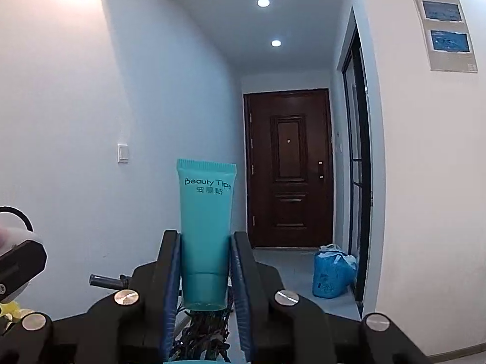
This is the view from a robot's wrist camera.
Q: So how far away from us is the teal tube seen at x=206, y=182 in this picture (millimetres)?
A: ~131 mm.
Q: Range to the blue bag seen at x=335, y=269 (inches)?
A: ~91.8 in.
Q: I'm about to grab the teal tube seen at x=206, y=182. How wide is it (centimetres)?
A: ~1.9 cm.
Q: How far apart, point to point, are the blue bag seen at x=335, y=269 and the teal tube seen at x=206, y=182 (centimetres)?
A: ~265.5 cm.
